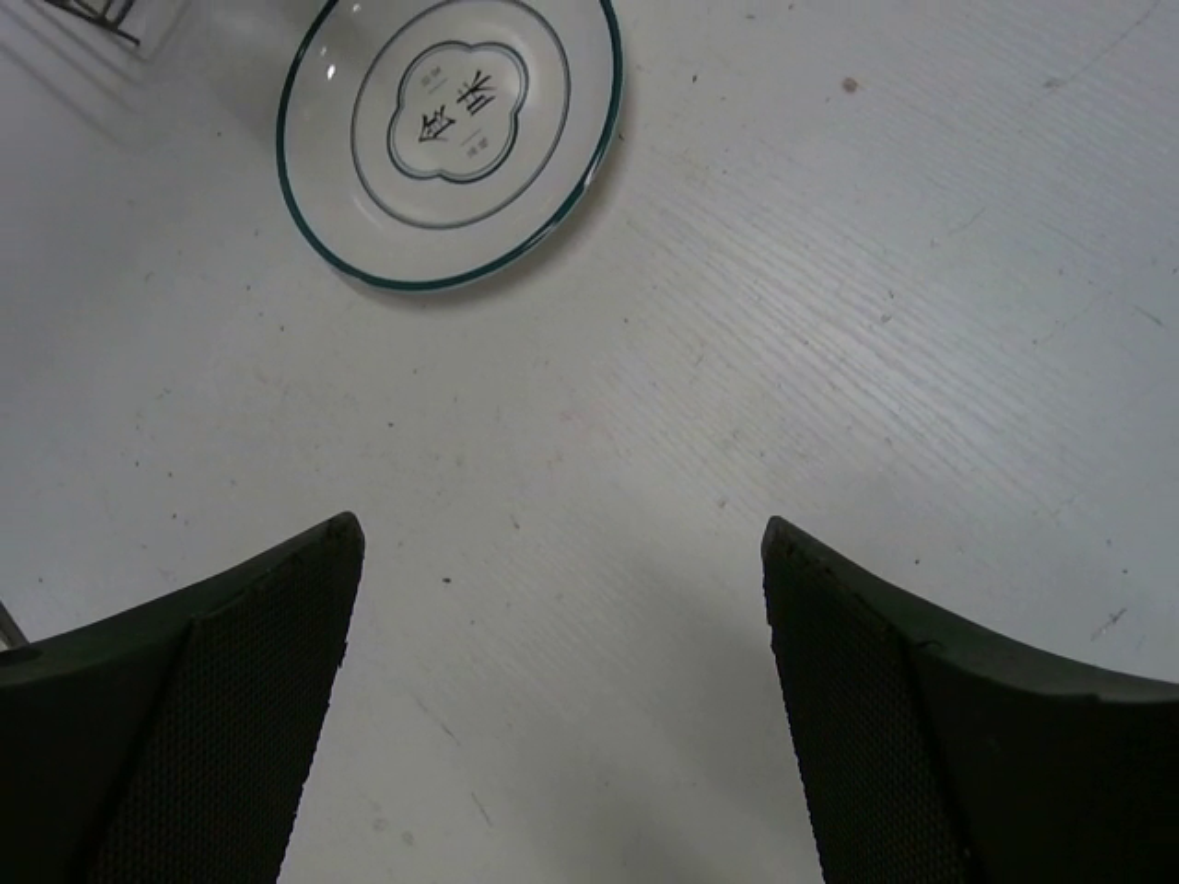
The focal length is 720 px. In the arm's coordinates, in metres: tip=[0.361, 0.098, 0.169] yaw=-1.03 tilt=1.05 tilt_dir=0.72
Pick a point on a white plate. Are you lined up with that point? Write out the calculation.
White plate: at (448, 127)
Going straight down, the gripper lands at: (686, 541)
Gap right in the image ≈ -0.110 m
Gap up in the image ≈ 0.197 m
Image right, in the arm's axes = (cos(yaw), sin(yaw)) = (cos(-1.03), sin(-1.03)) = (0.515, -0.857)
Image up, in the arm's axes = (-sin(yaw), cos(yaw)) = (0.857, 0.515)
Move = gap right * image right + gap up * image up = -0.110 * (0.515, -0.857) + 0.197 * (0.857, 0.515) = (0.112, 0.196) m
Goal = tip + move = (0.361, 0.098) + (0.112, 0.196) = (0.473, 0.294) m
Distance to move = sqrt(0.112^2 + 0.196^2) = 0.226 m
Lined up (within 0.02 m)? 0.226 >= 0.02, so no
